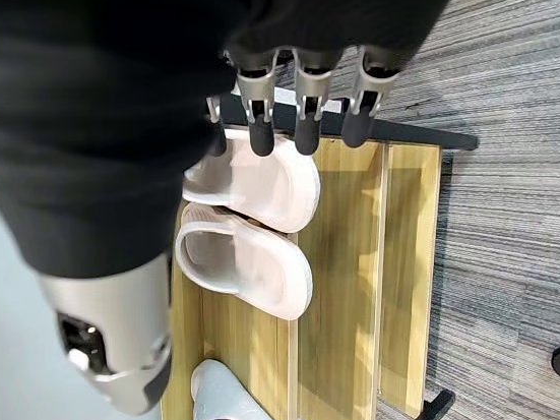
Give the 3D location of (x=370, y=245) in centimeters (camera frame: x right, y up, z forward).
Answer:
(12.7, -5.1, 46.6)

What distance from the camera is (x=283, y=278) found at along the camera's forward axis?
0.998 feet

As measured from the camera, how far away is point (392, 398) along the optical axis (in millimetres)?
657

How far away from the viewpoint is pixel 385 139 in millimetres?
404

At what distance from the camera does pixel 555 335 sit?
1.818 ft

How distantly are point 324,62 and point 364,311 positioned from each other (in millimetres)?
427

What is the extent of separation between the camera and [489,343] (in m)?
0.622

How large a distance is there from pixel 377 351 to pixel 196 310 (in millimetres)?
284

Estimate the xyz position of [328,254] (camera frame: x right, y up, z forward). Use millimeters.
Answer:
(76, -71, 510)

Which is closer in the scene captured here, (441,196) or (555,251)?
(555,251)

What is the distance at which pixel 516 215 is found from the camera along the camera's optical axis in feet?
1.905

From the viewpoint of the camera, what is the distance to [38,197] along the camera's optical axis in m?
0.040

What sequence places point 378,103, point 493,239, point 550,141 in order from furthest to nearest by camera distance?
point 493,239, point 550,141, point 378,103

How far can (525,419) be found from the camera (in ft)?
1.921

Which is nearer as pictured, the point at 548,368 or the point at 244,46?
the point at 244,46

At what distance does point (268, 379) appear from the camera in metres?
0.382

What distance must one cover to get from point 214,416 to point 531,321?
543mm

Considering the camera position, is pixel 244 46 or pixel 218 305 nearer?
pixel 244 46

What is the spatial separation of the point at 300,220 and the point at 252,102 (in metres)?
0.166

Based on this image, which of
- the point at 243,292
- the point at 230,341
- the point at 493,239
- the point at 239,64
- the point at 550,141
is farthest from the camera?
the point at 493,239

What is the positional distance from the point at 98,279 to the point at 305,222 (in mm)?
246

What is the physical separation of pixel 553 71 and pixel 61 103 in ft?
2.270

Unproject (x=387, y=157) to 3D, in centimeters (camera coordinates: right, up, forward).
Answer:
(14.5, 7.1, 45.1)
